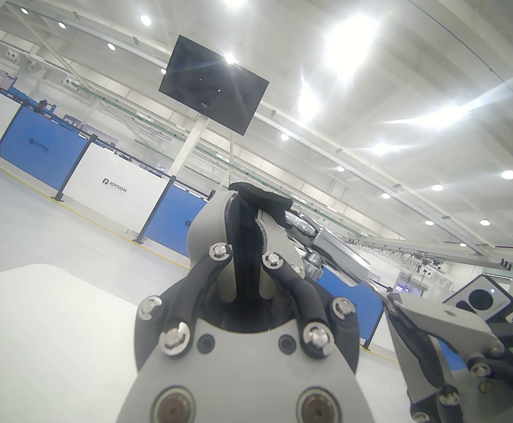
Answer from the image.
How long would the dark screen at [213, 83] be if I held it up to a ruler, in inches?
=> 69.4
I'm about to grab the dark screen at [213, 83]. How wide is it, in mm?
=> 970
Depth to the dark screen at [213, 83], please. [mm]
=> 3296
